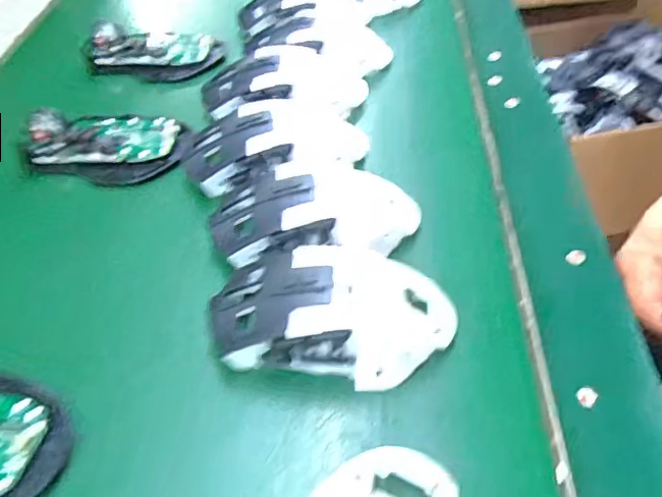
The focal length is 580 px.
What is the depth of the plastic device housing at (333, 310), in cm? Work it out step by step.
Edges: (213, 297), (455, 337)
Real size ≈ 11.7 cm
Size in pixels = √((455 - 213)² + (337 - 297)²) = 245 px
Depth = focal length × real size / size in pixels = 580 × 11.7 / 245 = 27.7 cm
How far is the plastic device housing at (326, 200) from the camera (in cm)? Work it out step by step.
Edges: (210, 223), (419, 207)
Real size ≈ 11.9 cm
Size in pixels = √((419 - 210)² + (223 - 207)²) = 210 px
Depth = focal length × real size / size in pixels = 580 × 11.9 / 210 = 32.9 cm
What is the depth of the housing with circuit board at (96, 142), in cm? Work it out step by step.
Edges: (25, 143), (182, 155)
Real size ≈ 10.8 cm
Size in pixels = √((182 - 25)² + (155 - 143)²) = 157 px
Depth = focal length × real size / size in pixels = 580 × 10.8 / 157 = 39.9 cm
